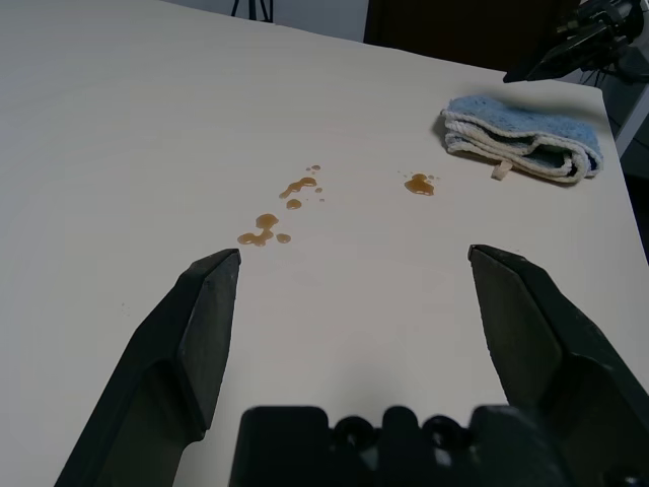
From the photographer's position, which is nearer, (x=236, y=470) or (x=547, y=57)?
(x=236, y=470)

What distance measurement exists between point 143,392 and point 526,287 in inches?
3.33

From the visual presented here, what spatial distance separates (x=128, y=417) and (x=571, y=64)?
0.523 metres

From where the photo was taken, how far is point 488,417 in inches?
2.50

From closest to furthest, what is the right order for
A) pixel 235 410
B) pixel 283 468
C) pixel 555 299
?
pixel 283 468
pixel 555 299
pixel 235 410

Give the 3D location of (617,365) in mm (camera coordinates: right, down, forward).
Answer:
(53, 22, 72)

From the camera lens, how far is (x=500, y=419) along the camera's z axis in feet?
0.206

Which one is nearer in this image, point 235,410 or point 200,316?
point 200,316

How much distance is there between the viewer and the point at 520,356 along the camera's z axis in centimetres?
9.1

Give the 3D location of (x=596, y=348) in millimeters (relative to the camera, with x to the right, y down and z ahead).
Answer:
(52, 20, 76)

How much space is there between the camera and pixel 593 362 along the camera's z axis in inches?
2.88

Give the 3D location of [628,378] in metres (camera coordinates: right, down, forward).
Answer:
(0.053, 0.023, 0.070)

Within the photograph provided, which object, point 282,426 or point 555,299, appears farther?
point 555,299

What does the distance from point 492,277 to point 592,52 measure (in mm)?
443

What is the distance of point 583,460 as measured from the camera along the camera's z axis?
0.245ft

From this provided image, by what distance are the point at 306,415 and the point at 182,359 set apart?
3.1 cm

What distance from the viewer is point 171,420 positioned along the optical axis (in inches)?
3.30

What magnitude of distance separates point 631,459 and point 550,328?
0.024 metres

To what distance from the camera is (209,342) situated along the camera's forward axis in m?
0.098

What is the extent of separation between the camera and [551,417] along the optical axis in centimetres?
8.2

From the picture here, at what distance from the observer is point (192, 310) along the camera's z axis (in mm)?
90

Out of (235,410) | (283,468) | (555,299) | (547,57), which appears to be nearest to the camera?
(283,468)
